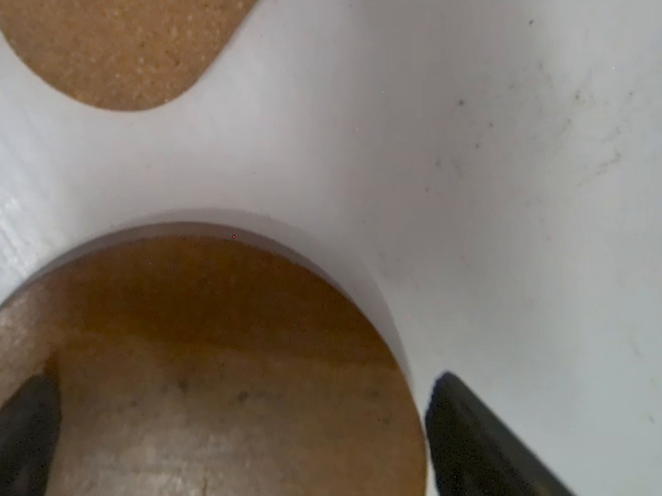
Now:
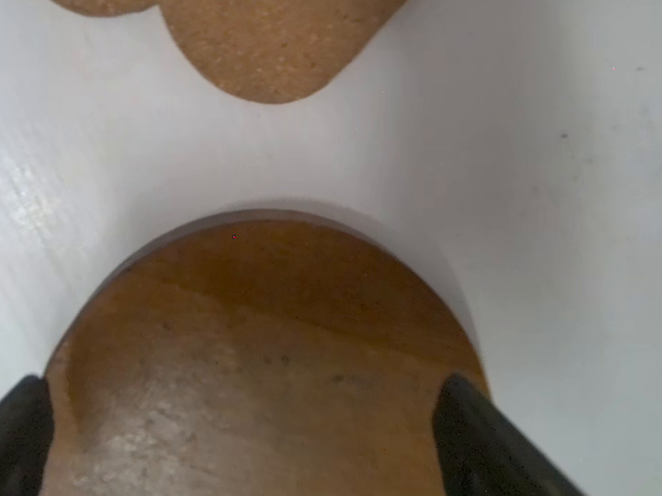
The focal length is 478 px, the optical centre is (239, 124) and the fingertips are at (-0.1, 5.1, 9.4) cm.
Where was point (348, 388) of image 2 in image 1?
[256, 405]
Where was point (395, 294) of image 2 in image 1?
[293, 299]
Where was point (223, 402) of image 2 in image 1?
[120, 442]
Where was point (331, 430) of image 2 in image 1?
[243, 452]
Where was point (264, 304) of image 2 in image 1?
[152, 330]
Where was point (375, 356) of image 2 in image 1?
[281, 367]
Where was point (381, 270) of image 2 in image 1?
[276, 276]
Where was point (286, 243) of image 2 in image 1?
[169, 261]
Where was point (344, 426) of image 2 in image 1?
[257, 446]
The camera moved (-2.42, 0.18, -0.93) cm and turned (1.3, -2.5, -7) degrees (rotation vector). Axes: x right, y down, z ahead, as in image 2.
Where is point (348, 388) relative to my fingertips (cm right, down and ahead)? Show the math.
In image 1: (256, 405)
Lens distortion: small
With the camera's turn undone = (256, 405) rotated by (-1.3, 2.5, 7) degrees = (242, 421)
Parallax in x = 242 - 348 = -106 px
Pixels from centre = 242 - 239 = 3 px
Depth = (focal length * move right - pixels from centre * move ahead) / parallax = (478 * (-2.42) - 3 * (-0.93)) / (-106) = (-1156.76 - (-2.79)) / (-106) = -1153.97 / (-106) = 10.9 cm
Right of the camera: about 2.5 cm
Down from the camera: about 5.6 cm
From the fingertips = (right, down, depth) - fingertips = (2.5, 5.6, 10.9) - (-0.1, 5.1, 9.4) = (2.6, 0.5, 1.5) cm
Between the fingers? maybe
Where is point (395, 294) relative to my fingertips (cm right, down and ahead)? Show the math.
In image 1: (293, 299)
Lens distortion: small
With the camera's turn undone = (293, 299) rotated by (-1.3, 2.5, 7) degrees = (292, 319)
Parallax in x = 292 - 395 = -103 px
Pixels from centre = 292 - 239 = 53 px
Depth = (focal length * move right - pixels from centre * move ahead) / parallax = (478 * (-2.42) - 53 * (-0.93)) / (-103) = (-1156.76 - (-49.29)) / (-103) = -1107.47 / (-103) = 10.8 cm
Right of the camera: about 3.5 cm
Down from the camera: about 3.6 cm
From the fingertips = (right, down, depth) - fingertips = (3.5, 3.6, 10.8) - (-0.1, 5.1, 9.4) = (3.6, -1.5, 1.4) cm
Between the fingers? no
